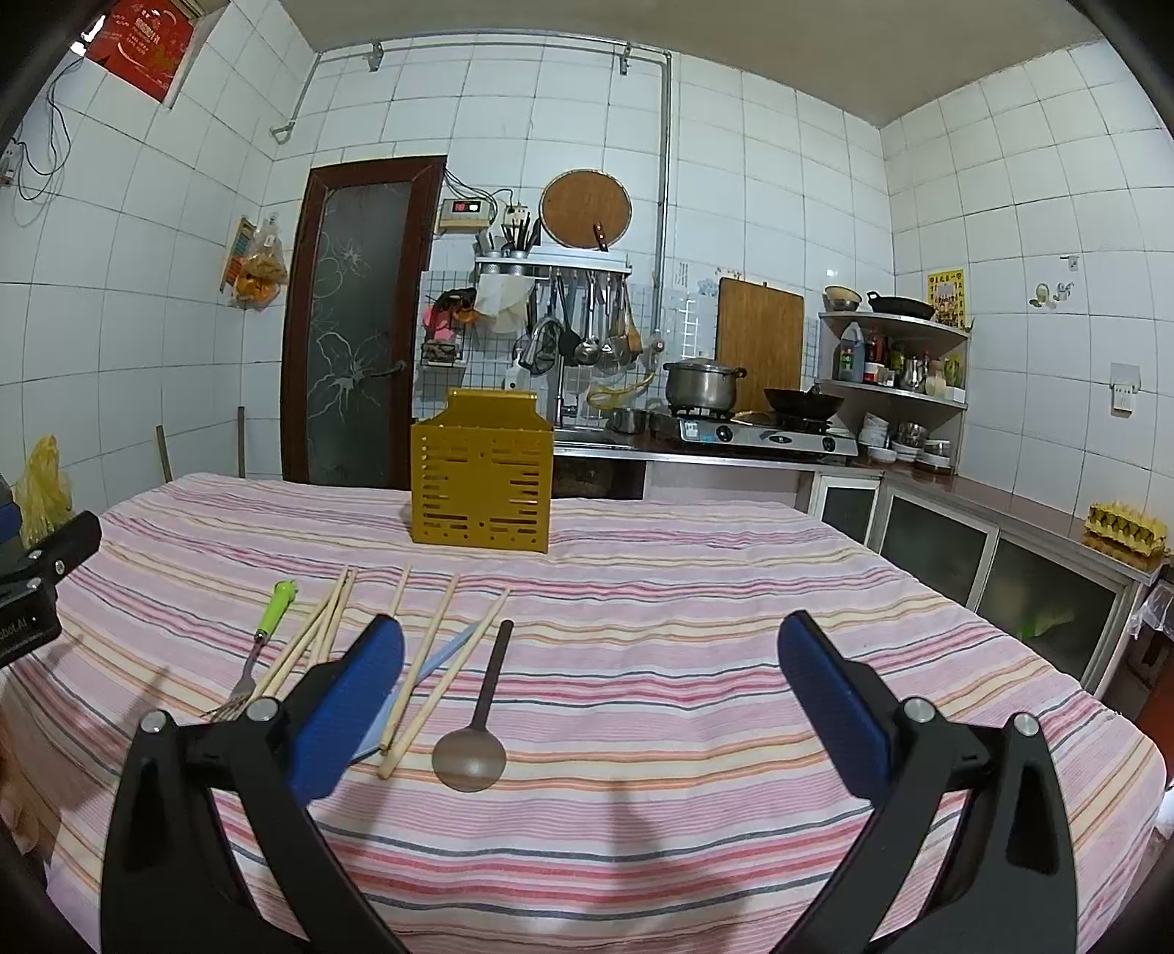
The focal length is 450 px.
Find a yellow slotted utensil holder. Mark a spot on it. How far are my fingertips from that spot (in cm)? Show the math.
Where the fingertips would meet: at (593, 606), depth ≈ 12.9 cm
Yellow slotted utensil holder: at (481, 481), depth ≈ 46.5 cm
Forward = object depth - fingertip depth = 46.5 - 12.9 = 33.6 cm
Right of the fingertips ≈ -11.4 cm
Down from the fingertips ≈ -3.7 cm
Distance = √(forward² + right² + down²) = √(33.6² + (-11.4)² + (-3.7)²) = 35.7 cm
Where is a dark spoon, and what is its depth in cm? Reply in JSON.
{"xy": [481, 720], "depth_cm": 21.8}
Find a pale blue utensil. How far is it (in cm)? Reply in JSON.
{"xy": [430, 664], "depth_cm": 26.1}
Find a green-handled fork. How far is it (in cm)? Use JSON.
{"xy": [263, 635], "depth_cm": 24.3}
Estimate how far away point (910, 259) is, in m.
1.70
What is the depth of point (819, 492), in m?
1.38
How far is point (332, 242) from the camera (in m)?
1.51
